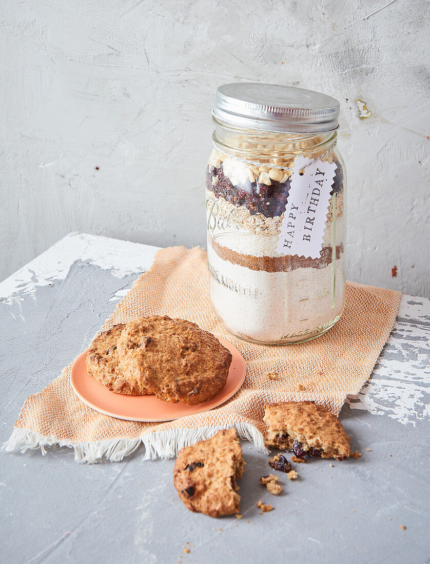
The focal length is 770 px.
Give me the width of the glass mason jar, please. Measure in centimetres. Round it.
10 cm
To grasp the round cookie on plate seen at 173,359, what opening width is needed? Measure in centimetres. Round it.
8 cm
Estimate the white paper gift tag's real width, not how big it looks in the image. Measure in centimetres. Round it.
3 cm
Determine the length of the silver screw-top lid seen at 275,108. Measure in centimetres. Round it.
8 cm
At what distance from the camera does the silver screw-top lid seen at 275,108 appear? Measure in centimetres. Round it.
50 cm
length the glass mason jar please
Measure in centimetres. Round it.
18 cm
What is the longest dimension of the orange ceramic plate seen at 150,402? Measure in centimetres. Round it.
11 cm
Find the depth of the orange ceramic plate seen at 150,402. Measure in centimetres. Round it.
51 cm
